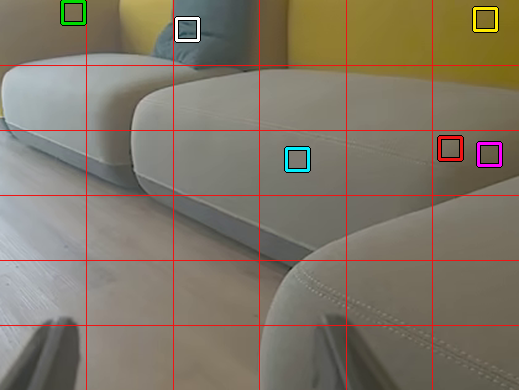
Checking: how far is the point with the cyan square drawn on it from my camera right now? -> 1.20 m
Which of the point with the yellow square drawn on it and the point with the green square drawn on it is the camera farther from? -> the point with the green square drawn on it
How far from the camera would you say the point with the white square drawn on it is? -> 2.14 m
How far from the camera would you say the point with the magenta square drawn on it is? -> 0.99 m
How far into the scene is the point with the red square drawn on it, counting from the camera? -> 0.99 m
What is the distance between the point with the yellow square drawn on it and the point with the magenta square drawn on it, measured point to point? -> 0.54 m
